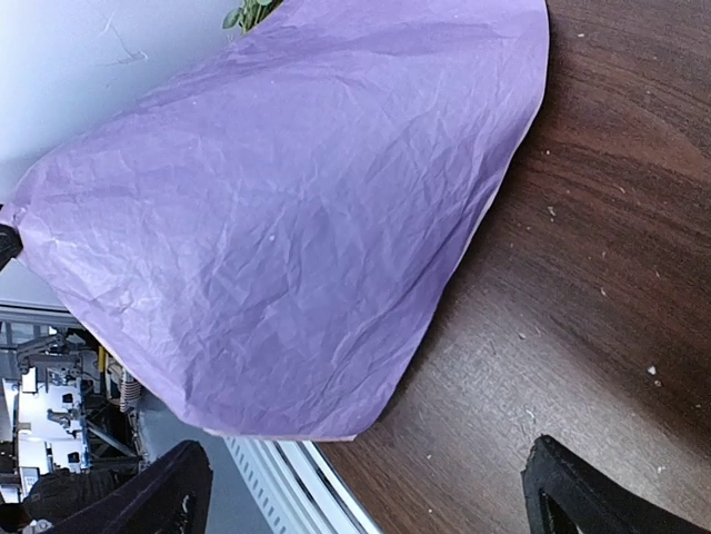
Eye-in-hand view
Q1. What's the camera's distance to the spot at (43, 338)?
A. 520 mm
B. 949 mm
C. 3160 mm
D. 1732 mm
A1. B

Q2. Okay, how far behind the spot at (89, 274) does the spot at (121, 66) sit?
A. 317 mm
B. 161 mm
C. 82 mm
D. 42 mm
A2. A

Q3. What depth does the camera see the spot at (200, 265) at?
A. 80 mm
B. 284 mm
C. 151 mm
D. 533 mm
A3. C

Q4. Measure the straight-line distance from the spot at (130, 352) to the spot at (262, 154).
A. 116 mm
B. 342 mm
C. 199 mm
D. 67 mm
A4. A

